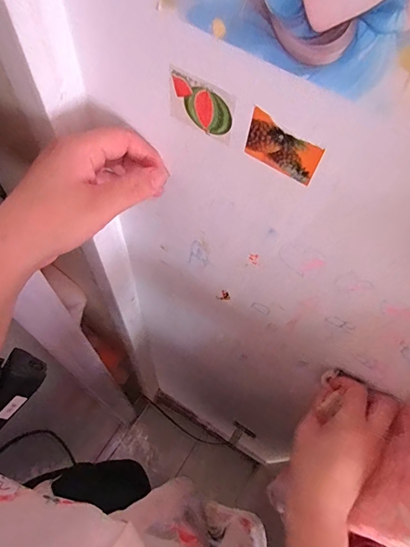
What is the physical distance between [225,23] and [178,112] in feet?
0.236

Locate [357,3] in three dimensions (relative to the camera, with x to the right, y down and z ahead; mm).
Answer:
(58, -103, 158)

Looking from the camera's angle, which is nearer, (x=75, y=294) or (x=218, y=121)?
(x=218, y=121)

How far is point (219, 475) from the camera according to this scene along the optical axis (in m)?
1.157

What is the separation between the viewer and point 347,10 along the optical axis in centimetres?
16.1

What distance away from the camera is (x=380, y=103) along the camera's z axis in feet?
0.594

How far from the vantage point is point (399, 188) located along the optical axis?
209 millimetres

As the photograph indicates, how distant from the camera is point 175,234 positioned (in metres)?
0.390

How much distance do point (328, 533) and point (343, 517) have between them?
0.066 ft

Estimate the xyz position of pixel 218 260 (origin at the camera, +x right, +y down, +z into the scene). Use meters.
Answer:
(0.012, -0.011, 0.382)

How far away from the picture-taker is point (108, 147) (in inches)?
10.94

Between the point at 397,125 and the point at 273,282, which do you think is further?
the point at 273,282

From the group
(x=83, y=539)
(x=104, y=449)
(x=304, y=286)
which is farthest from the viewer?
(x=104, y=449)

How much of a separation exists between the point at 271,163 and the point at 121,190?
100 millimetres

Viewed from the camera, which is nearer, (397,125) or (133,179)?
(397,125)

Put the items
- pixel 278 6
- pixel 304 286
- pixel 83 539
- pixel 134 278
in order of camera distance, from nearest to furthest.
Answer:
pixel 278 6 → pixel 83 539 → pixel 304 286 → pixel 134 278

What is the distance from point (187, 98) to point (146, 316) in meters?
0.474

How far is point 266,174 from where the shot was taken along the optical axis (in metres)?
0.257

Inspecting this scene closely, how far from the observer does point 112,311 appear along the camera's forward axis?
1.942 ft

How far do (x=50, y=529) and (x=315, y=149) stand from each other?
28.1 cm

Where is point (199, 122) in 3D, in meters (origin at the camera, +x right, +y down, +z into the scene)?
(-0.003, -0.094, 0.253)

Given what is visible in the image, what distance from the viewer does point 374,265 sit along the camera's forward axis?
26.3 centimetres

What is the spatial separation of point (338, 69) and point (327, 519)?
347mm
